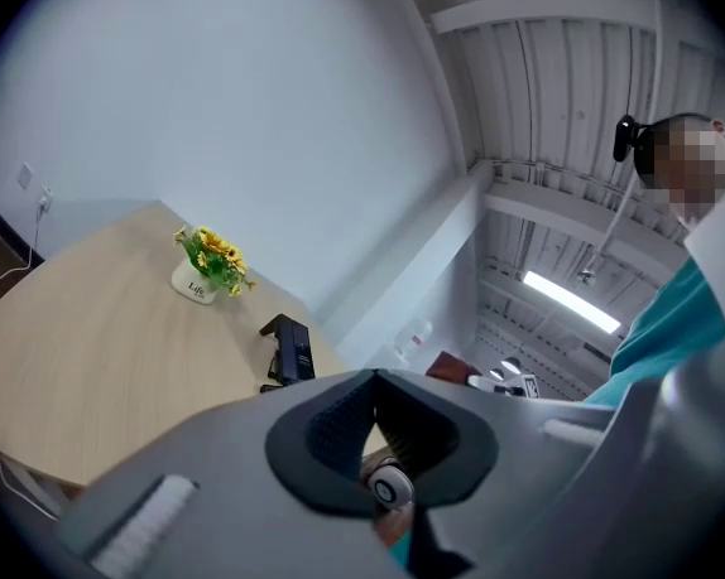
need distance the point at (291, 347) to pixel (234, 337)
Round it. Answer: Approximately 15 cm.
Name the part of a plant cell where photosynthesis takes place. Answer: The chloroplast
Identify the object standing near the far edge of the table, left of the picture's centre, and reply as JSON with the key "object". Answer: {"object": "white pot of yellow flowers"}
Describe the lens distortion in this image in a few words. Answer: Strong fisheye distortion with dark corners
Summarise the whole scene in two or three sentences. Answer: A wide-angle view shows a light wooden table against a pale wall, with a few items on it. A person in a teal top stands at the right, under a high white ceiling with exposed beams and a bright light. Parts of the gripper fill the lower part of the view.
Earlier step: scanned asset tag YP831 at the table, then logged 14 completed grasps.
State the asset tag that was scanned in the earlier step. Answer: The asset tag scanned was YP831.
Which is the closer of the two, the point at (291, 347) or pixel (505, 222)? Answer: The point at (291, 347).
